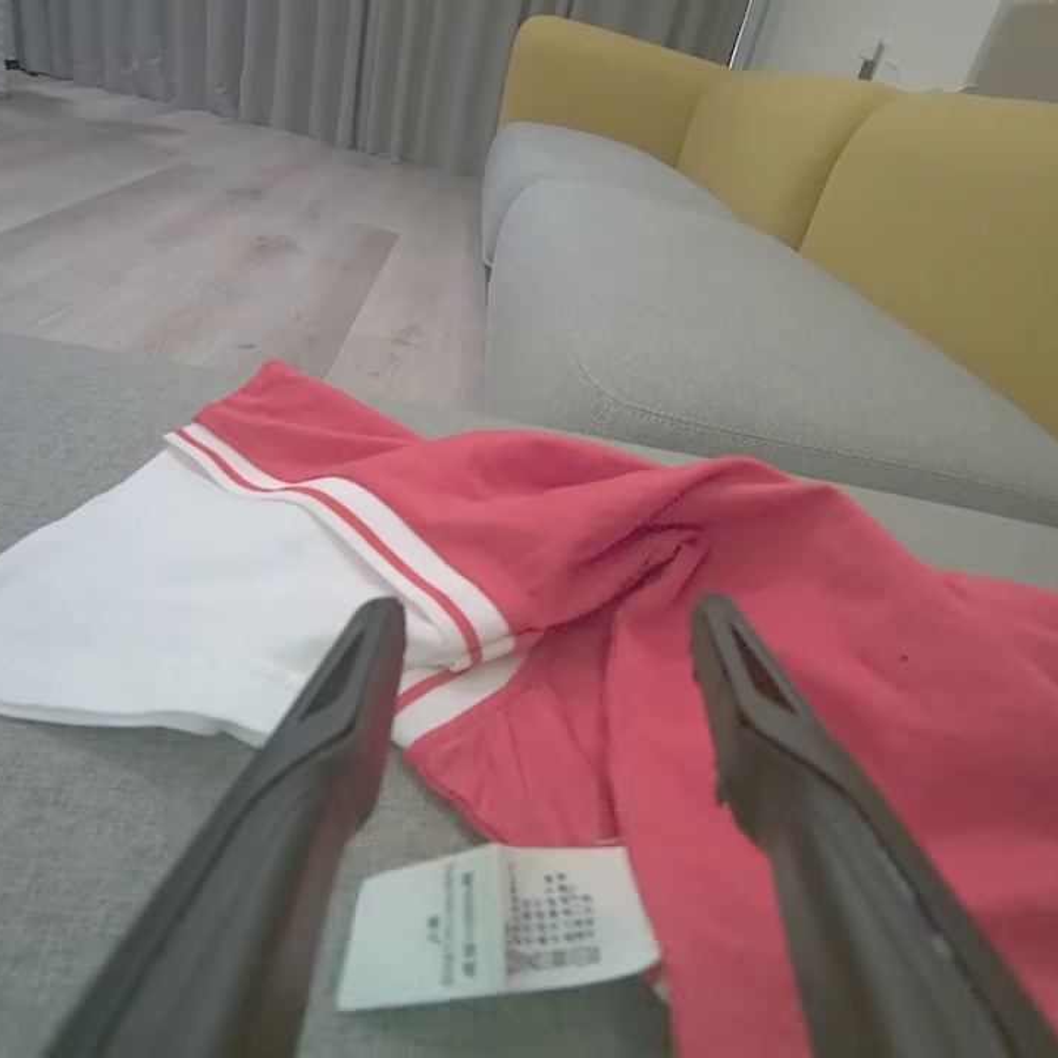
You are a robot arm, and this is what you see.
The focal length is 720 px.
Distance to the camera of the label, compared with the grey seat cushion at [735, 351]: closer.
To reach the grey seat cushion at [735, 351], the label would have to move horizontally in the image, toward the right.
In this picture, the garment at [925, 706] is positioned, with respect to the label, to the right.
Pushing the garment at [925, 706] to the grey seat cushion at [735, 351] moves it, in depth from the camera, farther
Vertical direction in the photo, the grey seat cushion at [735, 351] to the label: down.
